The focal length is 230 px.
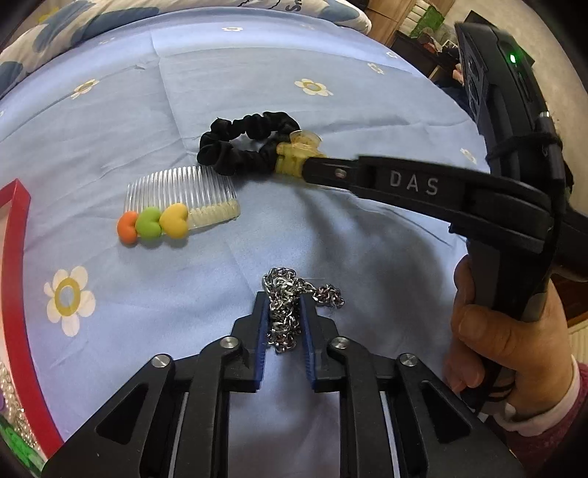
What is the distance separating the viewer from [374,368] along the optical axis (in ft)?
0.221

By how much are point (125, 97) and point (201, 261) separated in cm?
22.6

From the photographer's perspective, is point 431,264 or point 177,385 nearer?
point 177,385

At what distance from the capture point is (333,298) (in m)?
0.133

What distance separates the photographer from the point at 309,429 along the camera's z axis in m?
0.095

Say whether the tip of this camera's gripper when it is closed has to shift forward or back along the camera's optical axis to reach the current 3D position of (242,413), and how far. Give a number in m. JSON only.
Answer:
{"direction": "back", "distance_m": 0.037}

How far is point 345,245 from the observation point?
15.6 centimetres

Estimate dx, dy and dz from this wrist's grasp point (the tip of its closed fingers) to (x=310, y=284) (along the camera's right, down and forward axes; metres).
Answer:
(0.017, -0.009, 0.007)

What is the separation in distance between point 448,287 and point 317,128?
0.648 ft

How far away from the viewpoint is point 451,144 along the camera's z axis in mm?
308

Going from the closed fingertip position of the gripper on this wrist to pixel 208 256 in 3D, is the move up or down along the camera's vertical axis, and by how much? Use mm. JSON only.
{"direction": "up", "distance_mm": 26}

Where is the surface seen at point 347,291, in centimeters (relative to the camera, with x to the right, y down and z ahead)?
(4.1, 3.2, 14.1)

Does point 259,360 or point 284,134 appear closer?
point 259,360

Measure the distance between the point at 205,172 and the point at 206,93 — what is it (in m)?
0.122

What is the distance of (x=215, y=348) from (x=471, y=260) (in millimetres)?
127

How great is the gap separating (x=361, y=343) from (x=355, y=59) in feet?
1.894

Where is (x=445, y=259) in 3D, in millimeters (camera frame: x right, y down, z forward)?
(149, 16, 170)

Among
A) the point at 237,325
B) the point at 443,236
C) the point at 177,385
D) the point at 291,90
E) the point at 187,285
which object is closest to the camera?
the point at 177,385

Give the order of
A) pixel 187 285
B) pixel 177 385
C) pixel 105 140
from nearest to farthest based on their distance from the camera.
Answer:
pixel 177 385, pixel 187 285, pixel 105 140

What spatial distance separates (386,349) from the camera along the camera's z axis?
0.416ft

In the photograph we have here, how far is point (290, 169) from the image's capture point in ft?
0.502

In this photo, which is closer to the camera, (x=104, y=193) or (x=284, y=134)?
(x=104, y=193)

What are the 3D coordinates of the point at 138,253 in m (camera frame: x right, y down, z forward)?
(-0.089, 0.007, 0.119)

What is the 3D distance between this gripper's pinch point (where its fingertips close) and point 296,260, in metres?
0.028

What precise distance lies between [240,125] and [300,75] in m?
0.189

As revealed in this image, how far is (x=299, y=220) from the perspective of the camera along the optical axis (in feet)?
0.514

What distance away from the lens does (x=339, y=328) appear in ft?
0.421
